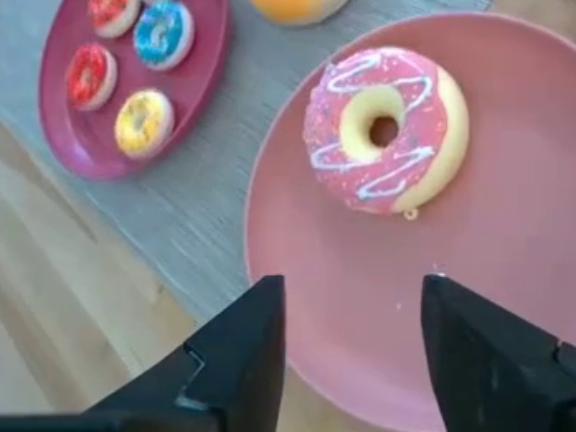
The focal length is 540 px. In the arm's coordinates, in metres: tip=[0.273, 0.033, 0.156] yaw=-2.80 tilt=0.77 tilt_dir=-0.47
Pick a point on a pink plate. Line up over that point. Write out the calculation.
Pink plate: at (561, 299)
Spot straight below the gripper: (530, 306)
Error right in the image ≈ 0.013 m
Error up in the image ≈ 0.004 m
Image right, in the arm's axes = (cos(yaw), sin(yaw)) = (cos(-2.80), sin(-2.80)) = (-0.942, -0.335)
Image up, in the arm's axes = (-sin(yaw), cos(yaw)) = (0.335, -0.942)
Move = error right × image right + error up × image up = 0.013 × (-0.942, -0.335) + 0.004 × (0.335, -0.942) = (-0.011, -0.008) m
Target = tip + move = (0.273, 0.033) + (-0.011, -0.008) = (0.262, 0.025) m
Length of the move = √((-0.011)² + (-0.008)²) = 0.014 m
Lined up before the move (within 0.02 m)? 0.014 < 0.02, so yes
